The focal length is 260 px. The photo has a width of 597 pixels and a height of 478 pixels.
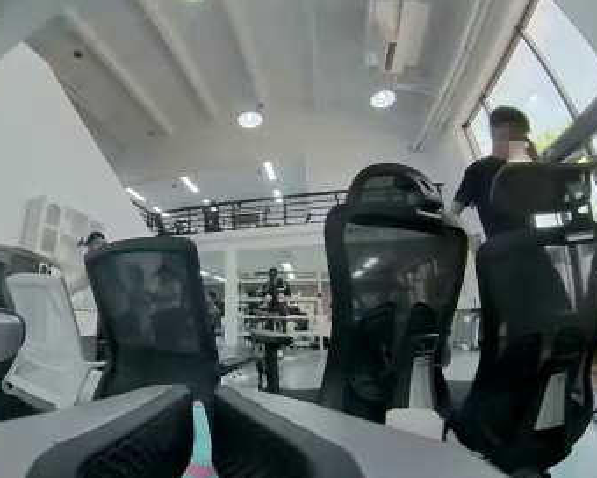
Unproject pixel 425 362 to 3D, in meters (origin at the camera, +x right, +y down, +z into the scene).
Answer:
(0.337, 0.299, 0.654)

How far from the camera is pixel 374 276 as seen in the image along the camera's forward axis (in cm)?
65.4

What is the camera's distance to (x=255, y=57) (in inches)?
183.22

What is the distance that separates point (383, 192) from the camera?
743 mm

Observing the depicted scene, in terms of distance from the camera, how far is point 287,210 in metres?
5.867

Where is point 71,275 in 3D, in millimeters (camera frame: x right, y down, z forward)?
(-2390, 369, 2121)

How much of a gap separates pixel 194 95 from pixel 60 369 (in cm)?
641.6

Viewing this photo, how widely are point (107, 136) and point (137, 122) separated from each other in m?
0.987

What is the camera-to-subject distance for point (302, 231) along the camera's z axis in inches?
221.16

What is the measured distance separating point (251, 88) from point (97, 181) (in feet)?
13.336

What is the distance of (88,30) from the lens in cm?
324.1

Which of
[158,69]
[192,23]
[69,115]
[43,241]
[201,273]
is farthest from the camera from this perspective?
[158,69]

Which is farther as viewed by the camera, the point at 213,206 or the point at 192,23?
the point at 213,206

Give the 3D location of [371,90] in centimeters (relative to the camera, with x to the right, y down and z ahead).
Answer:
(163.0, -299.9, 539.8)

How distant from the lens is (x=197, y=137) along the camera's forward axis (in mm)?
6060

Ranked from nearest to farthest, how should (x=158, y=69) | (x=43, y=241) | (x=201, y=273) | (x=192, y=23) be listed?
1. (x=201, y=273)
2. (x=43, y=241)
3. (x=192, y=23)
4. (x=158, y=69)

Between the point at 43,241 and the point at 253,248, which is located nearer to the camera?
the point at 43,241

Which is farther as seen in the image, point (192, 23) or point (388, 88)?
point (388, 88)

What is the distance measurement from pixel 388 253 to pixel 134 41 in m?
6.043

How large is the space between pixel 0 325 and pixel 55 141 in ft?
11.727

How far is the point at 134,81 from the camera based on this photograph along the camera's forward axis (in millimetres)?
4618

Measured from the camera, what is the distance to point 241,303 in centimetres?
551.5

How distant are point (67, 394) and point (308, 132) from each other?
6.089m
